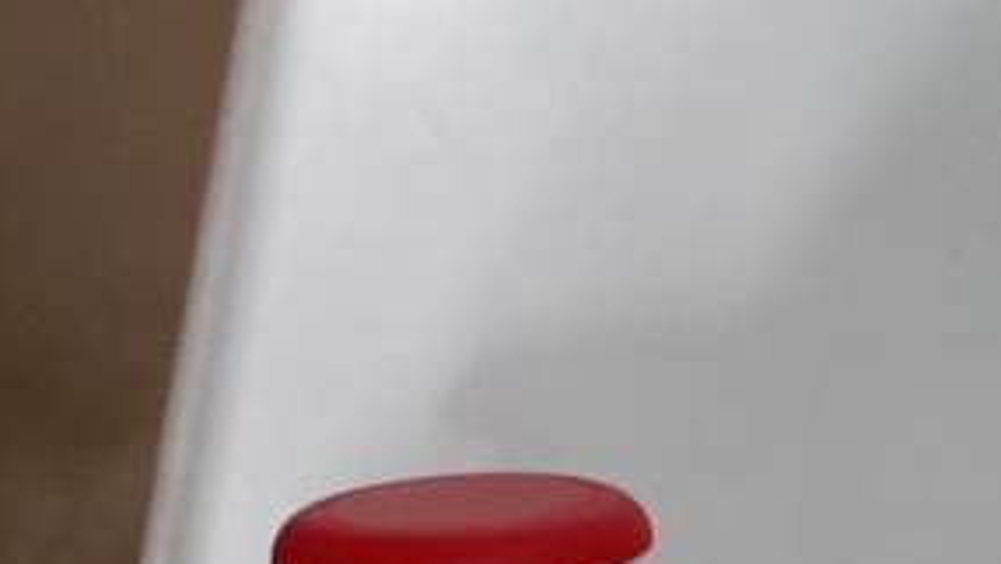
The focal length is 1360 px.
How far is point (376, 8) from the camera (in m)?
0.28
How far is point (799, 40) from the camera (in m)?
0.28
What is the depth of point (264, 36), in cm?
28.3
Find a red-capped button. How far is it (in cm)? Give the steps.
Pixel: (449, 562)
Edge pixels: (274, 562), (628, 562)
Size in the image = 628 − 274 = 354 px
True size ≈ 3.6 cm
Depth = focal length × true size ÷ size in the image = 1360 × 3.6 ÷ 354 = 13.8 cm
